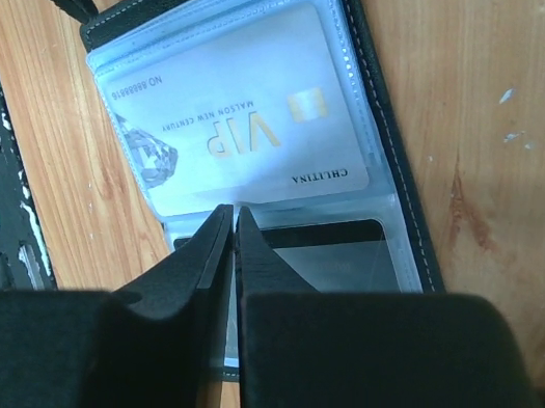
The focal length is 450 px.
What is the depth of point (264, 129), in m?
0.14
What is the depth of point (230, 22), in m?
0.13
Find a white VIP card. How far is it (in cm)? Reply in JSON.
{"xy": [237, 132], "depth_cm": 14.4}
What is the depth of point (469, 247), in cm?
13.0
